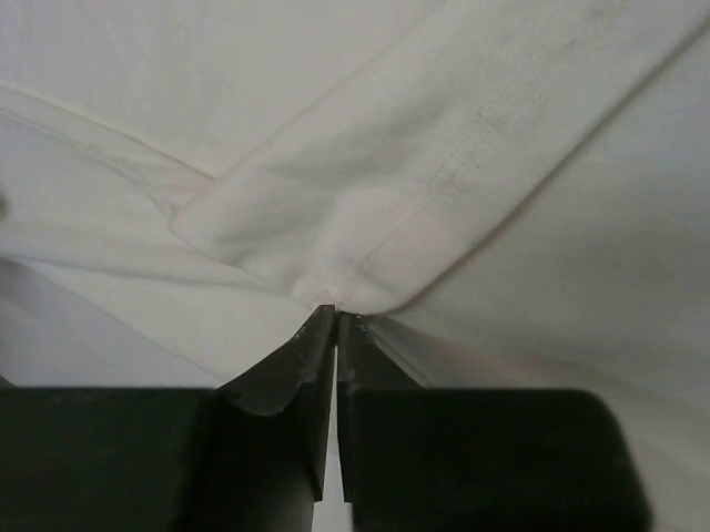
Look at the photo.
The depth at the spot at 520,469 is 31 mm.
The distance from the camera to the spot at 88,44 is 200 mm.
The spot at 140,57 has a depth from the camera of 184 mm.
The z-distance from the camera to the spot at 315,164 is 146 mm.
Depth comparison of the spot at 122,60 and the spot at 314,407: the farther is the spot at 122,60.
Looking through the camera, the spot at 121,54 is about 190 mm away.
